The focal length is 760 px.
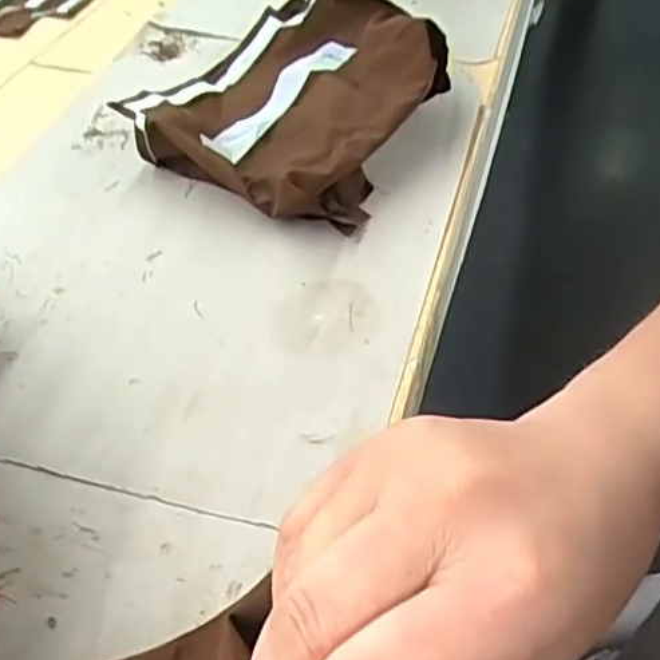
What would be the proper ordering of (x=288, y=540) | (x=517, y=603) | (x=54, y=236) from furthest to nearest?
(x=54, y=236)
(x=288, y=540)
(x=517, y=603)

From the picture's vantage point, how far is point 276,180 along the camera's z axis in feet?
1.75

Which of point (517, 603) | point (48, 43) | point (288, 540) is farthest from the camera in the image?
point (48, 43)

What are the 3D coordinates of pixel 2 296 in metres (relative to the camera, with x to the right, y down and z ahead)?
(-0.220, -0.022, 0.504)

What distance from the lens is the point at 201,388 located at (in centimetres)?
44.5

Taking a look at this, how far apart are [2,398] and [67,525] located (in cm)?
10.2

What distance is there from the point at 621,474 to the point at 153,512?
10.17 inches

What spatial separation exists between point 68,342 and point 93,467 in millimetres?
103

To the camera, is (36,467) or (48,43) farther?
(48,43)

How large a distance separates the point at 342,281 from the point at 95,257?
17.6 cm

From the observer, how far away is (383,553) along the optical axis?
0.543 ft

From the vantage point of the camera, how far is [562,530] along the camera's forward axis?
6.78 inches

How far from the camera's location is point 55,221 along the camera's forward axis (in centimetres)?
56.0

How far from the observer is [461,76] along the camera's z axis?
672mm

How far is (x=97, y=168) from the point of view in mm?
611

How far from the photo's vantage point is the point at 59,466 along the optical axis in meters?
0.41

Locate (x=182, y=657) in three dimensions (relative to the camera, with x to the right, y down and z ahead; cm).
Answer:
(-6.4, 14.2, 32.2)

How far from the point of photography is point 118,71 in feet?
2.37

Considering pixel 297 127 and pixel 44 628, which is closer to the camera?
pixel 44 628

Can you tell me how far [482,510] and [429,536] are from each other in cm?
1.3

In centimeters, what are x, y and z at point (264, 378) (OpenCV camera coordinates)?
(-3.9, 2.9, 45.1)

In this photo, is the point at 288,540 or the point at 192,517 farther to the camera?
the point at 192,517

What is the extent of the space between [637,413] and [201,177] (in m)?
0.42
